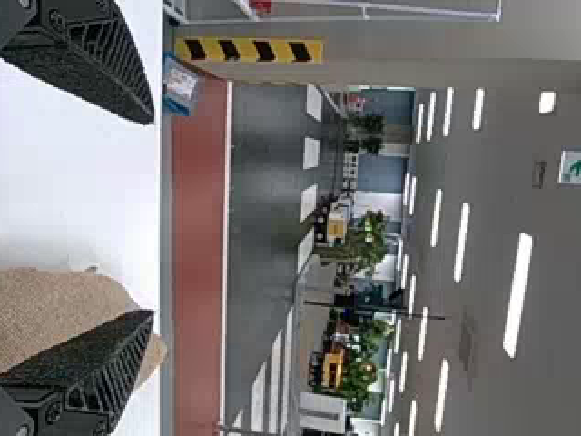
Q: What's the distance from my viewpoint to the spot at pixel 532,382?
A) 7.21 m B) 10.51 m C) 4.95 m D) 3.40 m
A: D
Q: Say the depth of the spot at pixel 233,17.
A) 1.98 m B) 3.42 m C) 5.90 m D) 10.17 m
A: A
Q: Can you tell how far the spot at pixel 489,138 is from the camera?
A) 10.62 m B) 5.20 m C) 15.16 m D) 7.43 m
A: B
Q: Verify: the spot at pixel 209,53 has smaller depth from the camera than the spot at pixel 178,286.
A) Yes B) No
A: A
